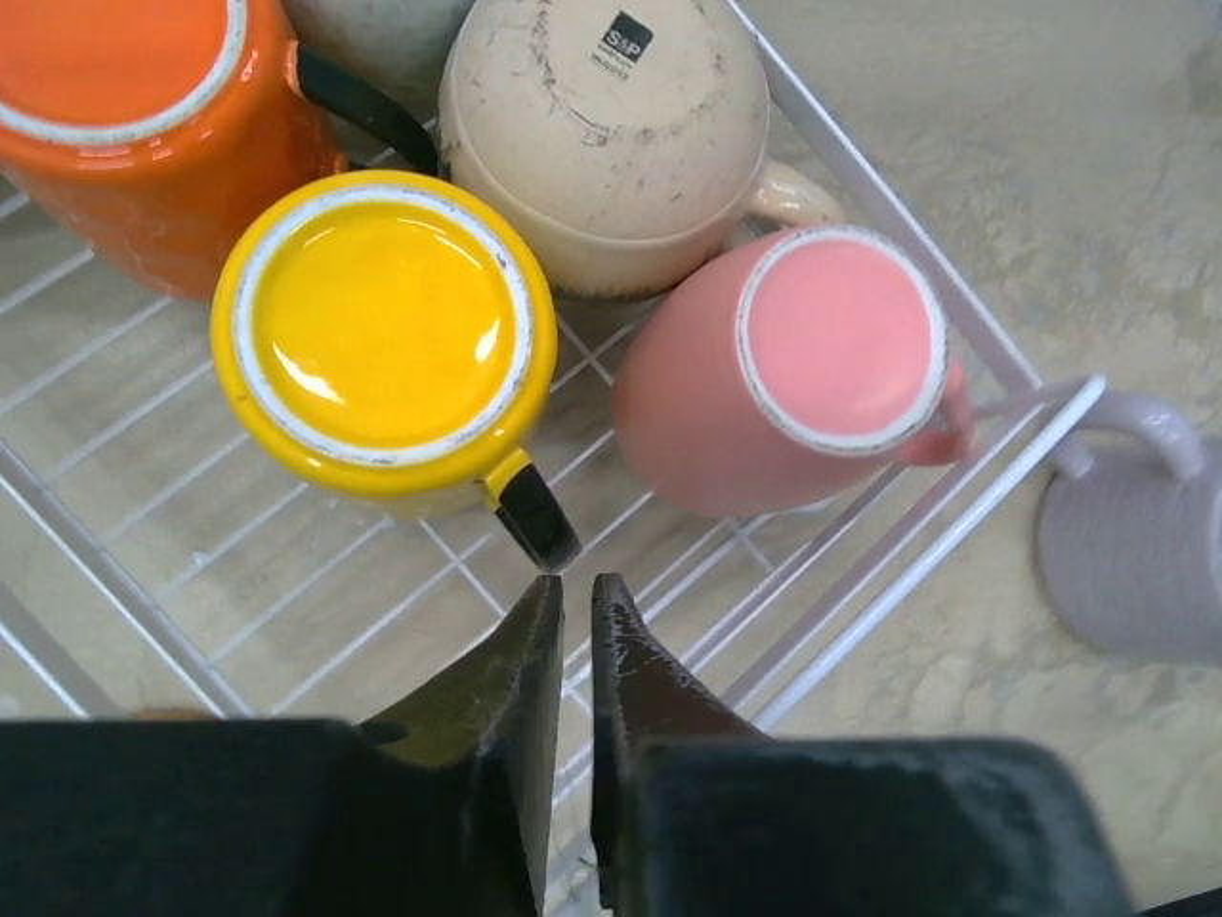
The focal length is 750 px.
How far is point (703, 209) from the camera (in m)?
0.207
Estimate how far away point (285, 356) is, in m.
0.173
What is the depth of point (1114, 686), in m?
0.353
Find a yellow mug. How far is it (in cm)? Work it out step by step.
Location: (388, 335)
Edge pixels: (220, 274), (548, 394)
Apparent size = sqrt((548 - 220)**2 + (394 - 274)**2) = 349 px
Actual size ~ 8.2 cm
Depth = focal length * actual size / apparent size = 750 * 8.2 / 349 = 17.6 cm
